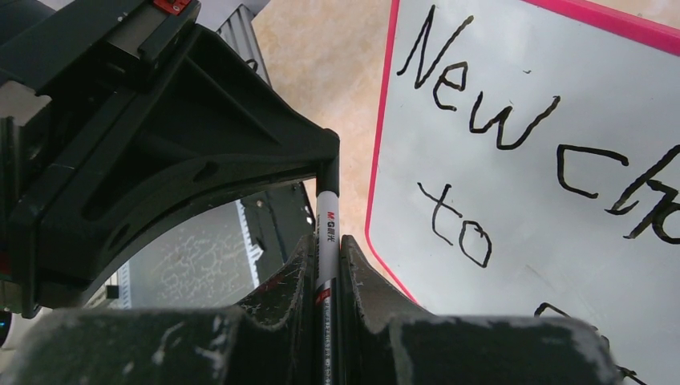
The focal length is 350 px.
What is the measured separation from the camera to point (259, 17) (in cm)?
66.4

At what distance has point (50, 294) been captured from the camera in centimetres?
9.1

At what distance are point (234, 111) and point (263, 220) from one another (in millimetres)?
401

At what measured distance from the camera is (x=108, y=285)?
741 millimetres

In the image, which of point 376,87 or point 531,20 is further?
point 376,87

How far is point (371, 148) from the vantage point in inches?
17.56

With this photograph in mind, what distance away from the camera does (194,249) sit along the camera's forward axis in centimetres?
60.6

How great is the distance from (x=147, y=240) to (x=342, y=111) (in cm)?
40.3

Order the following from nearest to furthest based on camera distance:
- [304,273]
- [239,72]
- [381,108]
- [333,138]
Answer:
[304,273], [239,72], [333,138], [381,108]

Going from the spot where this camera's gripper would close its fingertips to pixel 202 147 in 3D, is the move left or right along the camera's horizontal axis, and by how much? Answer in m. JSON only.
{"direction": "left", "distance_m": 0.044}

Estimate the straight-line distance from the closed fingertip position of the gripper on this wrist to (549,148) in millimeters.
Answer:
111

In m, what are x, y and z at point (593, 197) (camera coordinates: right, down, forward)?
(0.113, 0.001, 0.152)

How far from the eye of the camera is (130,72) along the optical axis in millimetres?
99

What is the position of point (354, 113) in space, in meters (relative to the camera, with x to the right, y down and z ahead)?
(0.019, -0.112, 0.475)

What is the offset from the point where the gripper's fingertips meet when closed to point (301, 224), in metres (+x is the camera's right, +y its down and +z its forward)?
(-0.049, 0.021, 0.334)

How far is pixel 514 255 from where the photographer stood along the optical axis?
20.6cm

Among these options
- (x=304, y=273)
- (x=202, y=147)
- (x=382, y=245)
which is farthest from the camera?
(x=382, y=245)

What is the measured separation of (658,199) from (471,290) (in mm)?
144

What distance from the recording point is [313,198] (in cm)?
48.4

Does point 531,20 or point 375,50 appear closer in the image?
point 531,20

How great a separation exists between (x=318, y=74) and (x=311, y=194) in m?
0.189

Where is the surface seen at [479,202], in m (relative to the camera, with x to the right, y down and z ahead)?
(0.086, 0.004, 0.214)

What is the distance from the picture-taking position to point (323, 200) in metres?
0.153

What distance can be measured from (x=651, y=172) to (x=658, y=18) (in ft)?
0.905

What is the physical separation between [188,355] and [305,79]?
554mm

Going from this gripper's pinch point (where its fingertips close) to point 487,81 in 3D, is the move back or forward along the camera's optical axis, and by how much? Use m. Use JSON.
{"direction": "forward", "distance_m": 0.027}
